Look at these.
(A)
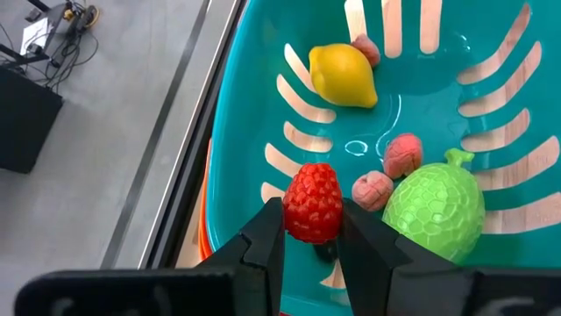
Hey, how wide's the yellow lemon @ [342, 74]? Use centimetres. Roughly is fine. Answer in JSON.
{"answer_cm": 4}
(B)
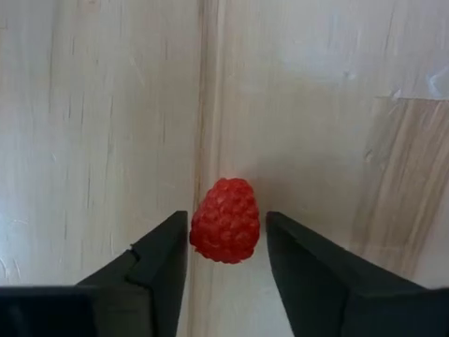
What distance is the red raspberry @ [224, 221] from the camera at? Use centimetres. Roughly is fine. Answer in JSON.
{"answer_cm": 10}
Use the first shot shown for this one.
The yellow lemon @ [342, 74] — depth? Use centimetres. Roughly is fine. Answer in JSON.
{"answer_cm": 20}
